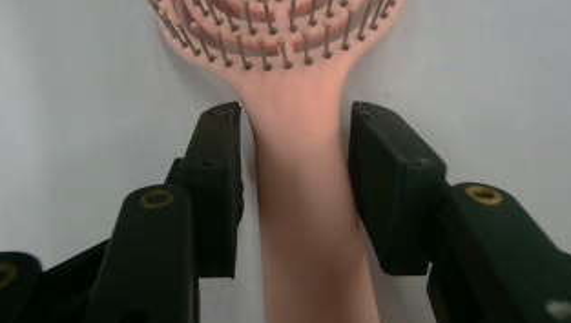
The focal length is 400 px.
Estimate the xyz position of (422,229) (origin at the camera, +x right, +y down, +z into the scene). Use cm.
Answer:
(2.6, 1.3, 7.6)

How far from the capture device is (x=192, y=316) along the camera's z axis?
50 millimetres

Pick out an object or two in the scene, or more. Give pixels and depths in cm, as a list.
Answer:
- pink hairbrush [283, 26]: 8.8 cm

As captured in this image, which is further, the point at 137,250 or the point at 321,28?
the point at 321,28

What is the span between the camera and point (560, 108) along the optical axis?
11.2 cm

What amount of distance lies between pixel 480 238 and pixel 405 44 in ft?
0.23

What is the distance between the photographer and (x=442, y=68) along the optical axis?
11.4cm

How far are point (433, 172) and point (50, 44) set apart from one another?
11.6cm

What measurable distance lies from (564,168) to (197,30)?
0.339ft

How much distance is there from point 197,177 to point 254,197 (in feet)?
0.10

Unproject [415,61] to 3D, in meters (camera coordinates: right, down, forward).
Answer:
(0.037, -0.029, 0.114)

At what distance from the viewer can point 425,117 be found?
113mm

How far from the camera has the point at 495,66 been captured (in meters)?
0.11

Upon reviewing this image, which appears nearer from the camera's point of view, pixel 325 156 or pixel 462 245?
pixel 462 245

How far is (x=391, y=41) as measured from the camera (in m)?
0.12

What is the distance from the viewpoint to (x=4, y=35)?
119 mm

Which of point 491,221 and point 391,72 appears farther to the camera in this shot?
point 391,72

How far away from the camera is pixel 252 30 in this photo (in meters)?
0.09
